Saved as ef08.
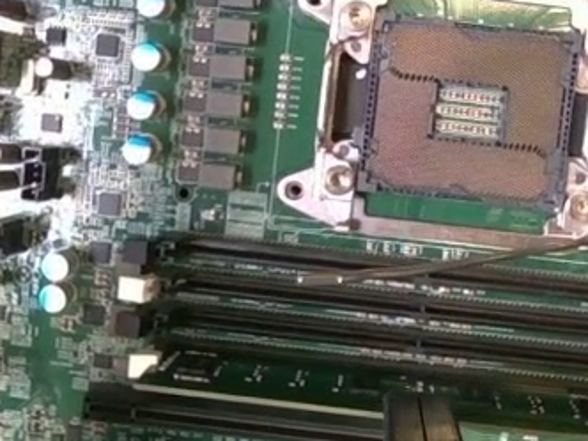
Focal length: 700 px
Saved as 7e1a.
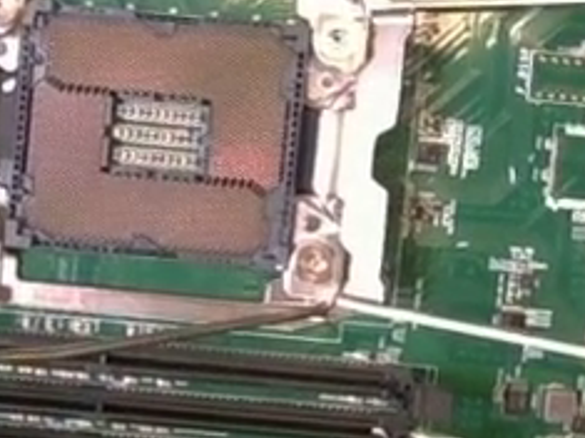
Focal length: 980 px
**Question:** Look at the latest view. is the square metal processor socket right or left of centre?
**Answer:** left

